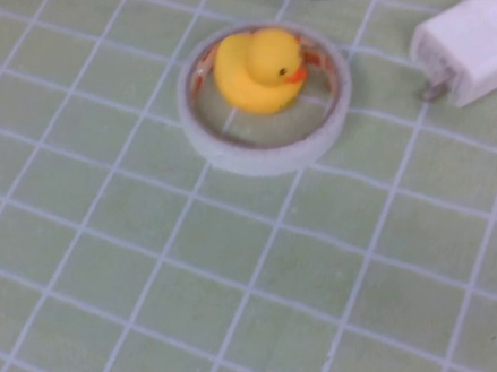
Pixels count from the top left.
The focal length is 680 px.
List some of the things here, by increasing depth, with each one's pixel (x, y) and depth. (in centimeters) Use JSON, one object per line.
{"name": "yellow rubber duck", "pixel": [262, 71], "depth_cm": 33.1}
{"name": "white tape roll", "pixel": [223, 154], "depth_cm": 33.6}

